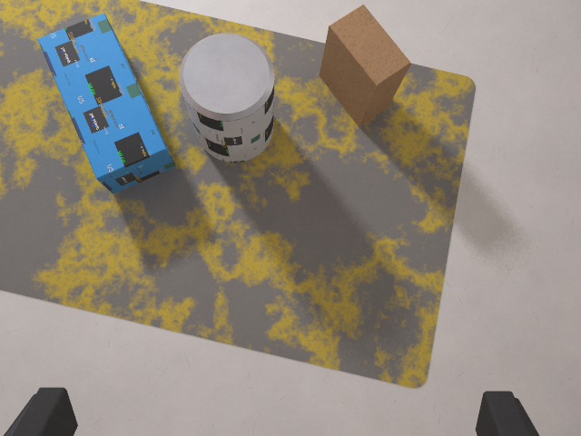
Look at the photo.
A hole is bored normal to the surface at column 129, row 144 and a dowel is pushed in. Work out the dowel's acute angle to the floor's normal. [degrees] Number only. 0
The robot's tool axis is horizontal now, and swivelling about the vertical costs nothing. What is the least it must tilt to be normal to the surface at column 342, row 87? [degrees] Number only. 0
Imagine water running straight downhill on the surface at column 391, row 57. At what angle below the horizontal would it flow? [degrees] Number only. 0
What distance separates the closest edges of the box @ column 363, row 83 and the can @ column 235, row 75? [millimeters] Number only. 62
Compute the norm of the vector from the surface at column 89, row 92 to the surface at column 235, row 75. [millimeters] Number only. 145
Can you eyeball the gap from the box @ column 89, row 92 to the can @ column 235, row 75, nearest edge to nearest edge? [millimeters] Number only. 30
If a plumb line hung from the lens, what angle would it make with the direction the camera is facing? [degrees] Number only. 13
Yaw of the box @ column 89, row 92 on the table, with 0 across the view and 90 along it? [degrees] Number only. 64
